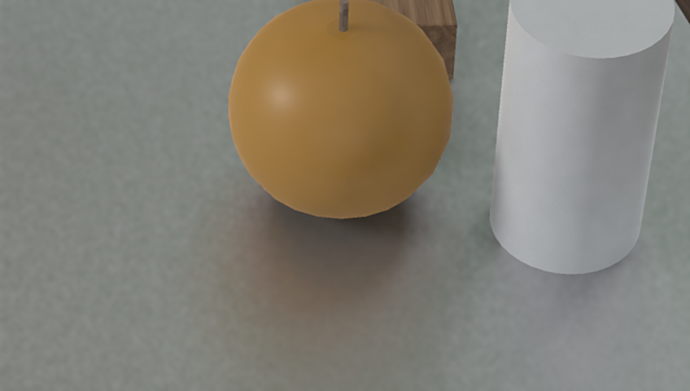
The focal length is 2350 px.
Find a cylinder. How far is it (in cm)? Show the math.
Position in the image: (578, 129)
Endpoints: (498, 125), (653, 140)
Span in pixels = √((653 - 498)² + (140 - 125)²) = 156 px
True span ≈ 4.3 cm
Distance = focal length · true span / span in pixels = 2350 · 4.3 / 156 = 64.8 cm
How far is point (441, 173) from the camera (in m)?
0.695
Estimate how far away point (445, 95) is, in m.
0.657
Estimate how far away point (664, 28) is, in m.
0.618
